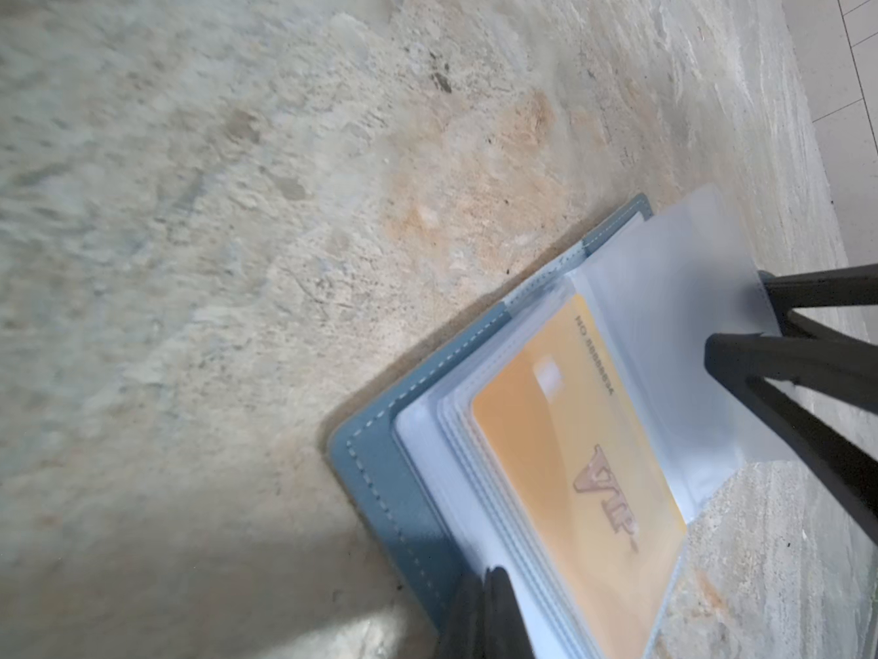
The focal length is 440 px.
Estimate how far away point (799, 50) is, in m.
0.571
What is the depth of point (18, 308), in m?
0.062
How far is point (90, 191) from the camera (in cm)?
7.0
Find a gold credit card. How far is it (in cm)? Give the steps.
Location: (553, 412)
Endpoints: (523, 347), (655, 621)
Apparent span = √((655 - 523)² + (621 - 347)²) = 304 px
True span ≈ 8.7 cm
Distance = focal length × true span / apparent span = 440 × 8.7 / 304 = 12.6 cm
